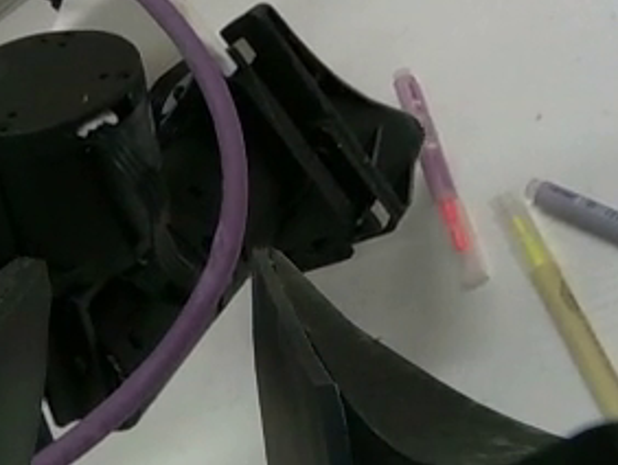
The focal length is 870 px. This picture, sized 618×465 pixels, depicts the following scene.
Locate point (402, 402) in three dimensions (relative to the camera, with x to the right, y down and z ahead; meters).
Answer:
(0.009, 0.016, 0.086)

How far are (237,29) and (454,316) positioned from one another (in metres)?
0.16

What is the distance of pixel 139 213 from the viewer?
0.748 ft

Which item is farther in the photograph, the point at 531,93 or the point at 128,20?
the point at 531,93

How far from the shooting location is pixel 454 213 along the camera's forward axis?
0.41 meters

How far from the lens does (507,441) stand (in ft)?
0.24

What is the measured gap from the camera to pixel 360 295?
16.79 inches

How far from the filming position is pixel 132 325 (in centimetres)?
25.3

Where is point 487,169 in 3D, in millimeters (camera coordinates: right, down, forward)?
(80, -29, 412)

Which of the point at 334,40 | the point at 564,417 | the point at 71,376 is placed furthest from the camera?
the point at 334,40

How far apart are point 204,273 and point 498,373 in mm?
171

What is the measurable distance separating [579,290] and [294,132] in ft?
0.45

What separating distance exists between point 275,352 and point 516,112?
329mm

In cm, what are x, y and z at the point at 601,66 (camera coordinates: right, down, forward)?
(12.8, -7.4, 39.9)

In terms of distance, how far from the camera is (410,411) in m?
0.08

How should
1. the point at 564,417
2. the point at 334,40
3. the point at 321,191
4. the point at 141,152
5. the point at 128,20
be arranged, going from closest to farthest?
the point at 141,152 < the point at 128,20 < the point at 321,191 < the point at 564,417 < the point at 334,40

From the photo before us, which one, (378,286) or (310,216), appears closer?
(310,216)

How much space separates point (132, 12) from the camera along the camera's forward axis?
27.7 centimetres

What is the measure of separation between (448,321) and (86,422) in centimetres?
20.2

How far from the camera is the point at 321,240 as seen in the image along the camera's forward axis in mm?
341

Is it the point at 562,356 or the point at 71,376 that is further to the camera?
the point at 562,356

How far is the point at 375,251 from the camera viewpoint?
43.1cm
